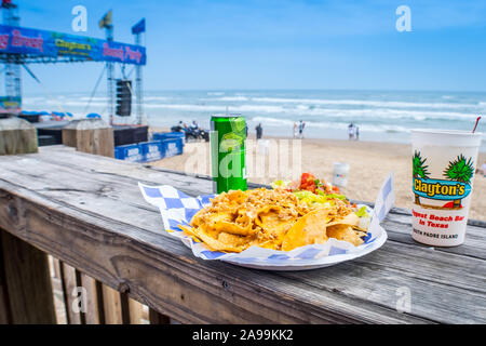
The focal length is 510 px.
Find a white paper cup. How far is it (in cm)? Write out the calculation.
Position in the image: (442, 184)
Edge pixels: (437, 245), (446, 130)
Apparent span = sqrt((446 - 437)**2 + (245 - 130)**2) = 115 px
Real span ~ 14.5 cm
Depth = focal length * real span / apparent span = 510 * 14.5 / 115 = 64.3 cm
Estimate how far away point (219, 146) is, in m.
0.812
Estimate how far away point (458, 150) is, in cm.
63.0
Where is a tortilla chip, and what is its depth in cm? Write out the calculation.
Position in the image: (307, 230)
Edge pixels: (282, 249), (328, 212)
Apparent span = sqrt((328 - 282)**2 + (249 - 212)**2) = 59 px
Real span ~ 6.8 cm
Depth = focal length * real span / apparent span = 510 * 6.8 / 59 = 58.8 cm
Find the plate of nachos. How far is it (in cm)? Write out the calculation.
Position in the image: (275, 223)
Edge pixels: (163, 218), (383, 229)
Apparent span = sqrt((383 - 163)**2 + (229 - 218)**2) = 220 px
Real span ~ 27.0 cm
Depth = focal length * real span / apparent span = 510 * 27.0 / 220 = 62.6 cm
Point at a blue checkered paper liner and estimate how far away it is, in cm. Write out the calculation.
Position in the image: (261, 256)
Edge pixels: (162, 220), (382, 243)
Apparent span = sqrt((382 - 162)**2 + (243 - 220)**2) = 221 px
Real span ~ 26.2 cm
Depth = focal length * real span / apparent span = 510 * 26.2 / 221 = 60.5 cm
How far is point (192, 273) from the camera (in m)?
0.591
